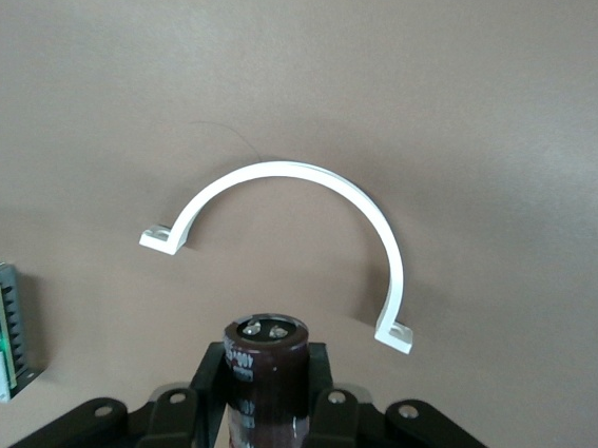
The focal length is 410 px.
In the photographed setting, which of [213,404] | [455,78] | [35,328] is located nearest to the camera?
[213,404]

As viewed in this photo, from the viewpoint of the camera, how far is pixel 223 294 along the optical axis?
1.000 ft

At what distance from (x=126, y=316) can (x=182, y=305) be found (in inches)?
1.95

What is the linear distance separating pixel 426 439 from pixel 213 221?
220mm

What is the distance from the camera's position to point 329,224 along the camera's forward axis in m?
0.283

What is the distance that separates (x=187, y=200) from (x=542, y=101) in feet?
0.782

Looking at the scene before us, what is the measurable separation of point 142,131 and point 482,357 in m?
0.291

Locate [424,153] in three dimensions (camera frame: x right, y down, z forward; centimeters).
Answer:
(8.1, -4.6, 26.5)

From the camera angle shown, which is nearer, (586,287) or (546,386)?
(586,287)

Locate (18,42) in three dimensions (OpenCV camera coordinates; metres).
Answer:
(-0.189, -0.122, 0.270)

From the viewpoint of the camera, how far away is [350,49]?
0.827 ft

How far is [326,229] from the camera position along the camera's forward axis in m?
0.284

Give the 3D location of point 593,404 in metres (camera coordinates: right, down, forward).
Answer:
(0.216, 0.132, 0.301)

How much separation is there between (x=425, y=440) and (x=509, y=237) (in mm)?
212

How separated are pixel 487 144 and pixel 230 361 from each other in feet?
0.688

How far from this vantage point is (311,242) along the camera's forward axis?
0.287 metres

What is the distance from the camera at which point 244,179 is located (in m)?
0.261

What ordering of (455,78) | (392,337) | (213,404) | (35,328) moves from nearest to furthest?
(213,404), (455,78), (392,337), (35,328)

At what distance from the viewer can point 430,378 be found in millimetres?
307

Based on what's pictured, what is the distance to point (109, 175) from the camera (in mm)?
289

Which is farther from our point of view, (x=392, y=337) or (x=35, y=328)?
(x=35, y=328)

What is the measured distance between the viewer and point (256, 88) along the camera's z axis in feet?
0.864

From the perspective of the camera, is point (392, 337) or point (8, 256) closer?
point (392, 337)
